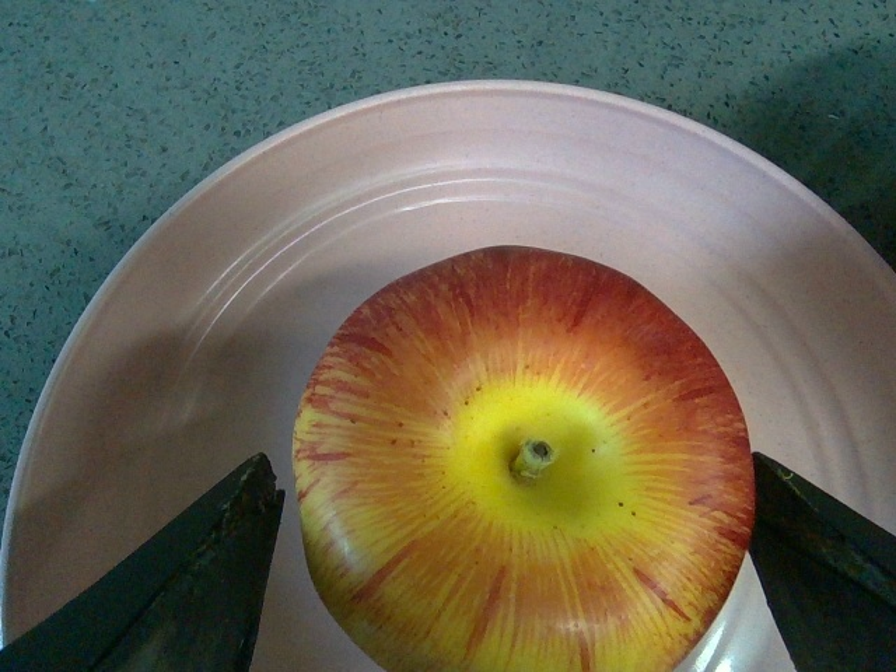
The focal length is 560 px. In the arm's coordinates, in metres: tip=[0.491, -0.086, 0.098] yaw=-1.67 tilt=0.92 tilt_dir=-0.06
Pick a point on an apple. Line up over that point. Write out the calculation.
Apple: pixel (525, 464)
Going straight down, the gripper lands at: (496, 461)
Error right in the image ≈ 0.003 m
Error up in the image ≈ -0.006 m
Image right, in the arm's axes = (cos(yaw), sin(yaw)) = (cos(-1.67), sin(-1.67)) = (-0.099, -0.995)
Image up, in the arm's axes = (-sin(yaw), cos(yaw)) = (0.995, -0.099)
Move = error right × image right + error up × image up = 0.003 × (-0.099, -0.995) + (-0.006) × (0.995, -0.099) = (-0.006, -0.002) m
Target = tip + move = (0.491, -0.086) + (-0.006, -0.002) = (0.485, -0.088) m
Length of the move = √((-0.006)² + (-0.002)²) = 0.006 m
Lined up to begin with (within 0.02 m)? 0.006 < 0.02, so yes
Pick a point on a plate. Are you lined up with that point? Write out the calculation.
Plate: pixel (210, 321)
Going straight down, the gripper lands at: (496, 461)
Error right in the image ≈ -0.069 m
Error up in the image ≈ 0.038 m
Image right, in the arm's axes = (cos(yaw), sin(yaw)) = (cos(-1.67), sin(-1.67)) = (-0.099, -0.995)
Image up, in the arm's axes = (-sin(yaw), cos(yaw)) = (0.995, -0.099)
Move = error right × image right + error up × image up = -0.069 × (-0.099, -0.995) + 0.038 × (0.995, -0.099) = (0.045, 0.065) m
Target = tip + move = (0.491, -0.086) + (0.045, 0.065) = (0.536, -0.021) m
Length of the move = √(0.045² + 0.065²) = 0.079 m
Lined up (within 0.02 m)? 0.079 ≥ 0.02, so no
